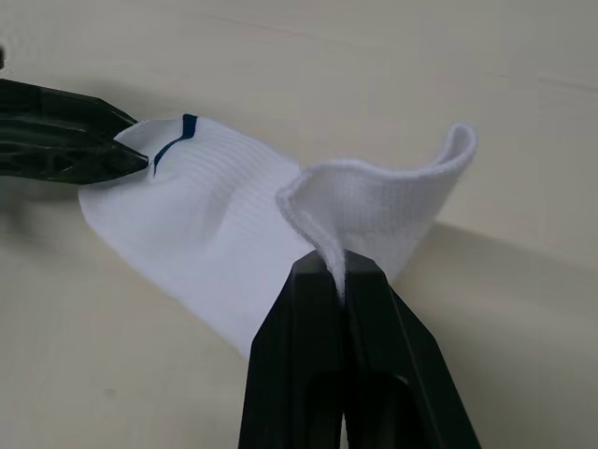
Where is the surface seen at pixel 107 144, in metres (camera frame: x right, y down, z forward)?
(-0.089, -0.036, 0.169)

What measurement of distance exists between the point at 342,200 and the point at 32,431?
137 millimetres

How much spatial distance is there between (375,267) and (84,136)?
6.12 inches

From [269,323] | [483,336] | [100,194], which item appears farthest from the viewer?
[100,194]

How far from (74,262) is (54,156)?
0.049 metres

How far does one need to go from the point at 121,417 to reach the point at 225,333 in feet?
0.149

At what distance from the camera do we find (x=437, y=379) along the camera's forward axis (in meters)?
0.058

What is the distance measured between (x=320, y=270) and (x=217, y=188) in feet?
0.339

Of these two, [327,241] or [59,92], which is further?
[59,92]

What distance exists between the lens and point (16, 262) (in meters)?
0.172

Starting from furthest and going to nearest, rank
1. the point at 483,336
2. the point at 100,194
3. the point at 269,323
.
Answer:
the point at 100,194
the point at 483,336
the point at 269,323

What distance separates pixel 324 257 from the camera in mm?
79

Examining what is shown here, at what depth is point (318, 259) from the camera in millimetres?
80

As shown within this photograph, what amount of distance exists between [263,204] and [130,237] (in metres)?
0.062

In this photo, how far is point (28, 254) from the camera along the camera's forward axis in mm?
174

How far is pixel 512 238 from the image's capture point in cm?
14.1

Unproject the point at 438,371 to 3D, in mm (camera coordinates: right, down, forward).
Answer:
(23, 25, 59)

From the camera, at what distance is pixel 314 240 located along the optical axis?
8.4 centimetres

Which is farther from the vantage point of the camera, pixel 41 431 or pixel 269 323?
pixel 41 431

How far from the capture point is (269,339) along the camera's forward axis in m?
0.064

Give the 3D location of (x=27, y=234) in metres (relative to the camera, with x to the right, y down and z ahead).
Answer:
(-0.136, 0.006, 0.181)

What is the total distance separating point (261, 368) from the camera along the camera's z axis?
6.1 centimetres

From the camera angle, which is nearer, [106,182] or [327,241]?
[327,241]
